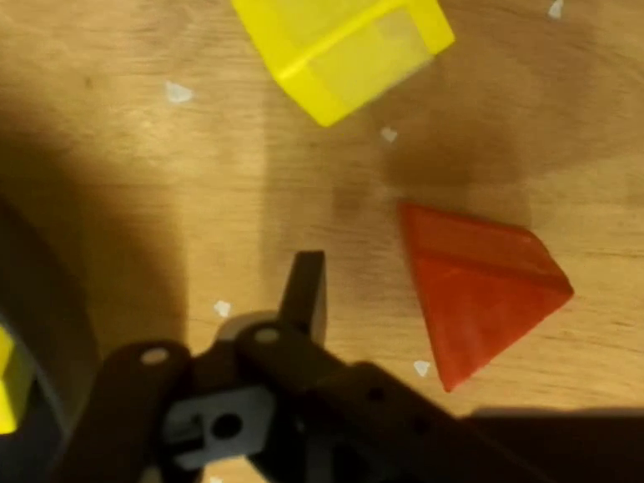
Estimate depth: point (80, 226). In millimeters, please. ~204 millimeters
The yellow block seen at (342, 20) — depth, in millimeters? ~141 millimeters
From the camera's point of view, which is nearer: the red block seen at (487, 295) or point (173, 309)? the red block seen at (487, 295)
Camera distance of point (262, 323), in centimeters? ~11.7 centimeters
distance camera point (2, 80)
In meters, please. ~0.186 meters
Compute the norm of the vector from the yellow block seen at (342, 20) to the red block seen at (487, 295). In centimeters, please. ~7.7 centimeters
